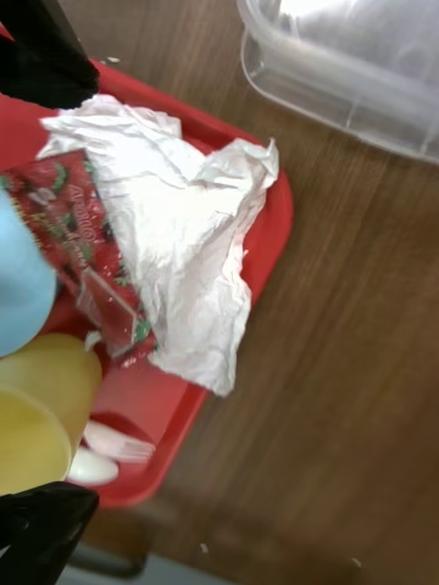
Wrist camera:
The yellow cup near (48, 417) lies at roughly 20.3 cm from the camera.
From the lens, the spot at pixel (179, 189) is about 21.9 cm away.
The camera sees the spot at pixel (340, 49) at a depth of 21.3 cm.
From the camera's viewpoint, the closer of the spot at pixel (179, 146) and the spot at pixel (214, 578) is the spot at pixel (179, 146).
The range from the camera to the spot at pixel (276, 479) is 31.7 cm.
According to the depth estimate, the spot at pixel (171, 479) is 32.3 cm from the camera.
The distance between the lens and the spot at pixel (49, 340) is 26.2 cm.
